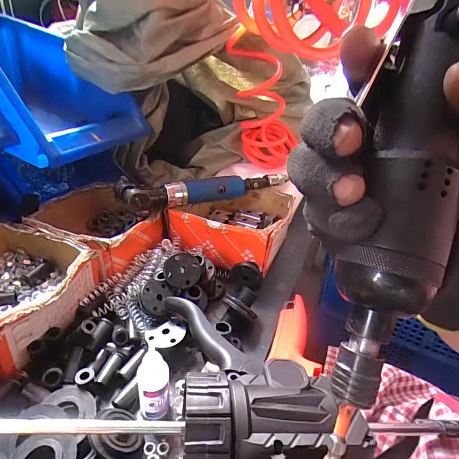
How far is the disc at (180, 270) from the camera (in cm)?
37.6
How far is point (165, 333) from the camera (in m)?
0.329
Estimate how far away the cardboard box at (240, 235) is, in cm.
49.2
